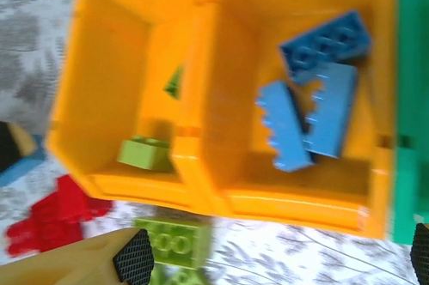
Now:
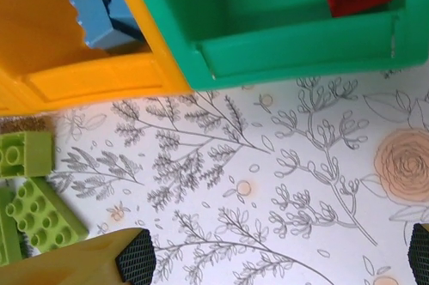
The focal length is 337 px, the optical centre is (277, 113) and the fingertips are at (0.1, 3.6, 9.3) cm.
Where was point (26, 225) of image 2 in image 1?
out of view
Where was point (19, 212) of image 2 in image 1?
out of view
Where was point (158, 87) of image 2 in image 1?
[354, 230]
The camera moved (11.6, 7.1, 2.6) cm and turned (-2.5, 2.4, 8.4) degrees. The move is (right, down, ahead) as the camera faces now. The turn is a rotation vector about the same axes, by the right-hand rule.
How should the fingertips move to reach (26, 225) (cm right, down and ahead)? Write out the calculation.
Same point in image 1: out of view, so can't triangulate
Depth by eye ≈ 23.3 cm
Right of the camera ≈ -17.7 cm
Down from the camera ≈ 7.8 cm
Offset = (right, down, depth) − fingertips = (-17.7, 7.8, 23.3) − (0.1, 3.6, 9.3) = (-17.8, 4.2, 14.0) cm
Between the fingers? no
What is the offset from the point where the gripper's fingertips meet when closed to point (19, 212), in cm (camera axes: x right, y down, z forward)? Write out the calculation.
Same point in image 1: out of view, so can't triangulate
Depth by eye ≈ 24.1 cm
Right of the camera ≈ -18.8 cm
Down from the camera ≈ 7.2 cm
Offset = (right, down, depth) − fingertips = (-18.8, 7.2, 24.1) − (0.1, 3.6, 9.3) = (-18.9, 3.6, 14.8) cm
Between the fingers? no
